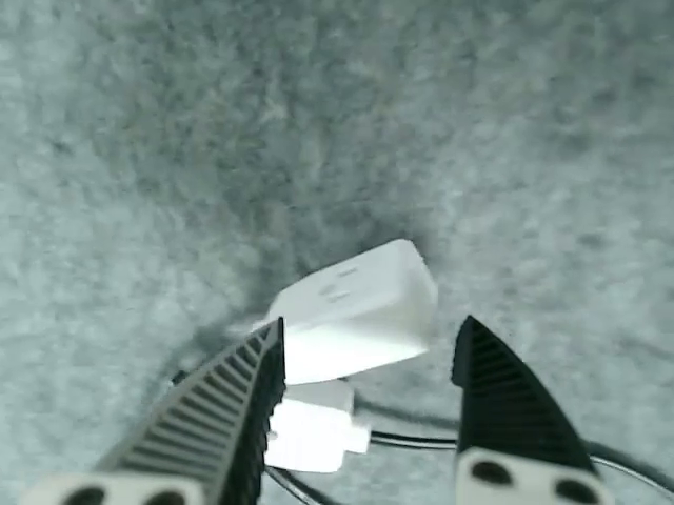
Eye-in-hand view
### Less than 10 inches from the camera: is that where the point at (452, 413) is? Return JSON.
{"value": true}

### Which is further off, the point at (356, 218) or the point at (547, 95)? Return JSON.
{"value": "point at (356, 218)"}

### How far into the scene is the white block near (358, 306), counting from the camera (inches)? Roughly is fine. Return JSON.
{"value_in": 5}

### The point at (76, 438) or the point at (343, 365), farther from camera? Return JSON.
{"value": "point at (76, 438)"}

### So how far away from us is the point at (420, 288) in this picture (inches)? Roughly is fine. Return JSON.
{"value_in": 5}

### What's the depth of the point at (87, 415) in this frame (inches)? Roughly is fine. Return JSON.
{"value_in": 8}

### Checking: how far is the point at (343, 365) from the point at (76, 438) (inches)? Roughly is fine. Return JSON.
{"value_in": 6}

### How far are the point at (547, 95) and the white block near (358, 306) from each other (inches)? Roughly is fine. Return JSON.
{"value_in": 3}

